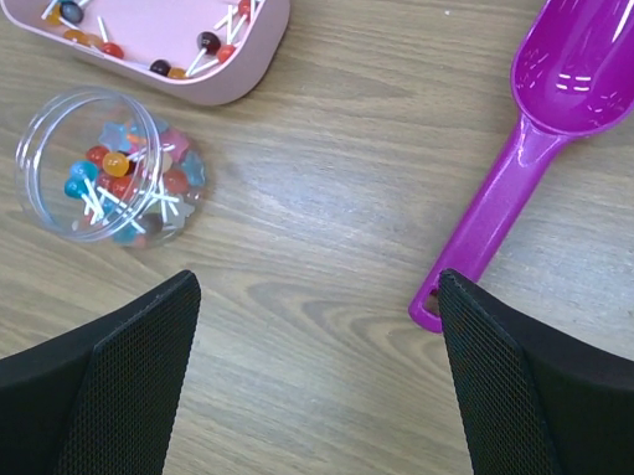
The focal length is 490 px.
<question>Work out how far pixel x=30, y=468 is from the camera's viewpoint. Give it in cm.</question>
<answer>7.1 cm or so.</answer>
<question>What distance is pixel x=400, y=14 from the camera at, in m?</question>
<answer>0.286 m from the camera.</answer>
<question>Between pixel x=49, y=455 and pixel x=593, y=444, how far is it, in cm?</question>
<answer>Approximately 7.6 cm.</answer>
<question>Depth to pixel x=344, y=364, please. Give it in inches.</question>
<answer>I'd estimate 10.7 in.</answer>
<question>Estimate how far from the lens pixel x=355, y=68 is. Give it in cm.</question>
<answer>28.9 cm.</answer>
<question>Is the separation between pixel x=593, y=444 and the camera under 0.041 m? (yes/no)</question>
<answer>No</answer>
